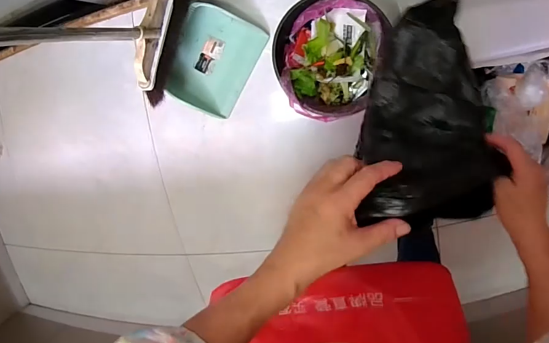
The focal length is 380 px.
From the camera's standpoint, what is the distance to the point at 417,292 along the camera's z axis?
444 millimetres

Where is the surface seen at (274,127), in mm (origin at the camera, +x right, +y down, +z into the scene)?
(-1, -119, 1037)

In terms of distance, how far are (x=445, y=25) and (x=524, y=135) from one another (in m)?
0.434

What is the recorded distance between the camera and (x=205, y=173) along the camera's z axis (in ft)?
3.637

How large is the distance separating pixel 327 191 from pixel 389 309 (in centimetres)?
21.8

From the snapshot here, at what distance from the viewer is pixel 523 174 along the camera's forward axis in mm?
326

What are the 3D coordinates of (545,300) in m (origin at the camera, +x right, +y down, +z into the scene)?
(0.260, 0.148, 0.298)

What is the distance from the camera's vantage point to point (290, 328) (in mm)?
498

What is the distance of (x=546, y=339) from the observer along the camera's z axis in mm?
272

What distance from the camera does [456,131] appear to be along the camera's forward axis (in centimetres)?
42.4

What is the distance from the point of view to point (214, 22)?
0.973 m

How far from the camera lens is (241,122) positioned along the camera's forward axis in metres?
1.042

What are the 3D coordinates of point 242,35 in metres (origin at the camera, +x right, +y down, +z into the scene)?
(-0.095, -0.356, 0.963)

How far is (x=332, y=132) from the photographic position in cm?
103.7
